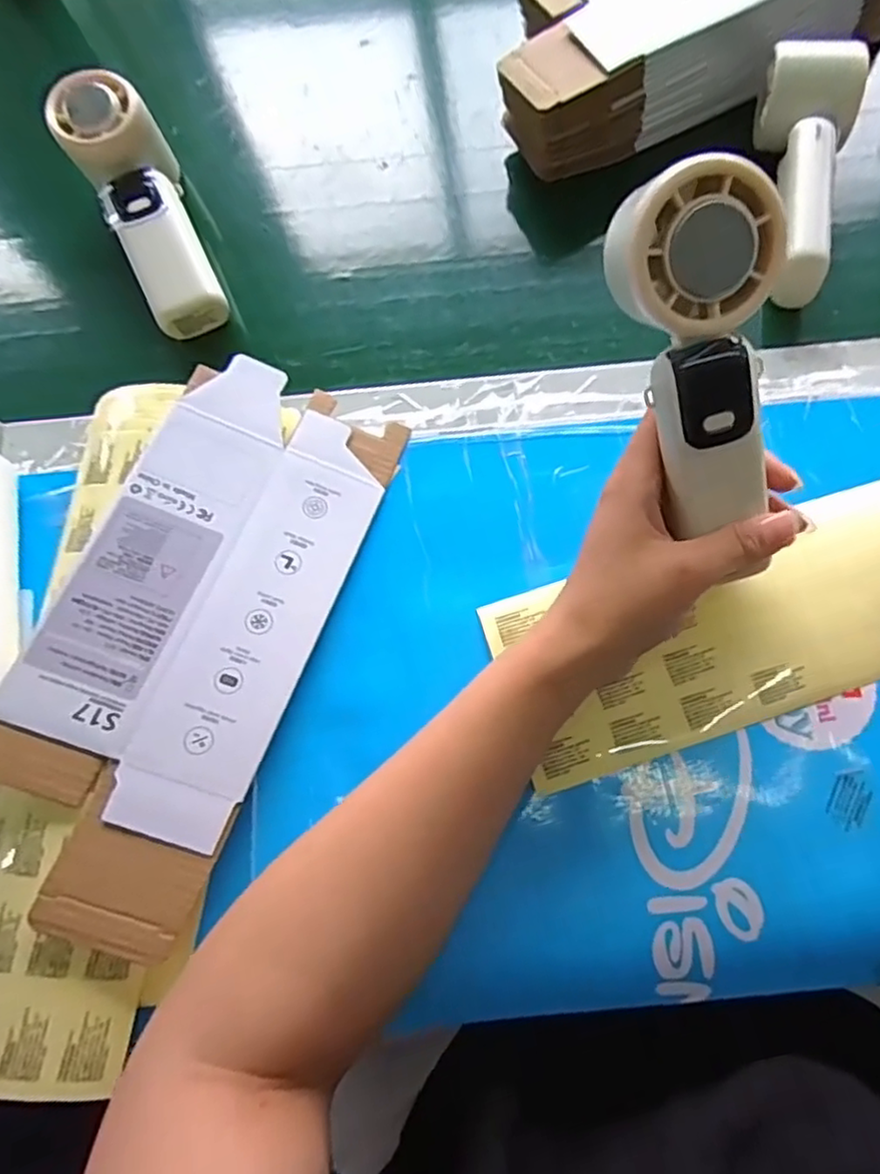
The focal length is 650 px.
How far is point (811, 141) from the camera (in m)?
0.361
